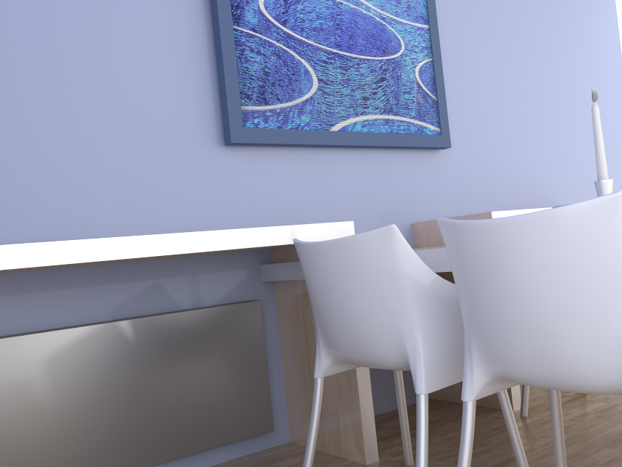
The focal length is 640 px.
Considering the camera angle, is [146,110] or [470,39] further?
[470,39]

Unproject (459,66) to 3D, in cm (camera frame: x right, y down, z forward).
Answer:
(78, -88, 340)

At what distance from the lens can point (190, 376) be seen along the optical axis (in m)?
2.25

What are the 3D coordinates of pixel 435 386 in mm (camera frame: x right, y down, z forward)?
(312, 383, 1617)

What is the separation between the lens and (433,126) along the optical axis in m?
3.14

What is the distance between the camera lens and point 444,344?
1651mm

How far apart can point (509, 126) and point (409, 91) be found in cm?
84

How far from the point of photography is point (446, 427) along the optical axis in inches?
101

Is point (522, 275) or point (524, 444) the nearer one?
point (522, 275)

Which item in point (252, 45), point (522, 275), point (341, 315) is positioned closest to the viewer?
point (522, 275)

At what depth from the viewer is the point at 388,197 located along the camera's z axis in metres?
3.01

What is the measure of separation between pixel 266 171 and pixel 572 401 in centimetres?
163

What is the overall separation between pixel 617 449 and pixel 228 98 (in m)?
1.83

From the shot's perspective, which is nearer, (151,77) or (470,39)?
(151,77)

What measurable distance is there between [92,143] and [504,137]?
2299mm

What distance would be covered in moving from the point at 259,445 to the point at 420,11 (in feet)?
7.03

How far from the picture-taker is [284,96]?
262 cm

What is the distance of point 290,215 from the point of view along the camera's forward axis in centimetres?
267

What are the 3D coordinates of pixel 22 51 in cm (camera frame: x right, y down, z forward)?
(-94, -60, 209)

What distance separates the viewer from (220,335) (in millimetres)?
2336

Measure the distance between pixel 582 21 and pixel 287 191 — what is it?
2650mm

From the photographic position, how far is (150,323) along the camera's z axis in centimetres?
218

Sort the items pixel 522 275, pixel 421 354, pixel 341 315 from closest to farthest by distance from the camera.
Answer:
pixel 522 275 → pixel 421 354 → pixel 341 315
